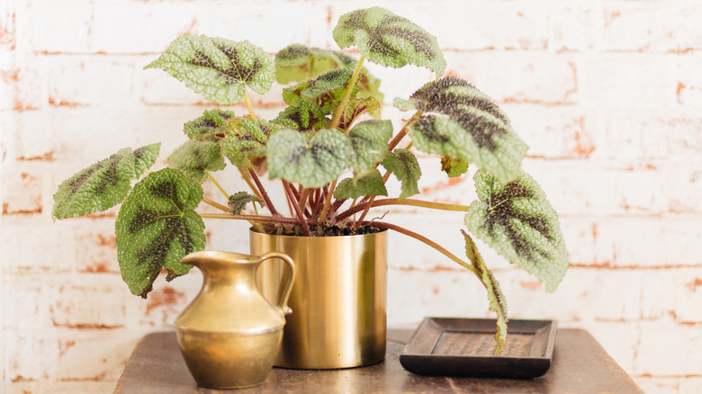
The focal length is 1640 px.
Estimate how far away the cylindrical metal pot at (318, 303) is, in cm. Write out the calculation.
Edge pixels: (318, 237), (318, 369)
Real size: about 14.2 cm
Size in the image = 369 - 237 = 132 px
Depth = focal length * real size / size in the image = 1640 * 14.2 / 132 = 176.4 cm
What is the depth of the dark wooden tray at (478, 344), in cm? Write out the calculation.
Edge pixels: (404, 347), (554, 351)
Real size: about 16.6 cm
Size in the image = sqrt((554 - 404)^2 + (351 - 347)^2) = 150 px
Depth = focal length * real size / size in the image = 1640 * 16.6 / 150 = 181.5 cm
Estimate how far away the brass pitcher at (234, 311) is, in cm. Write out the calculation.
Edge pixels: (234, 252), (234, 389)
Real size: about 14.0 cm
Size in the image = 389 - 252 = 137 px
Depth = focal length * real size / size in the image = 1640 * 14.0 / 137 = 167.6 cm
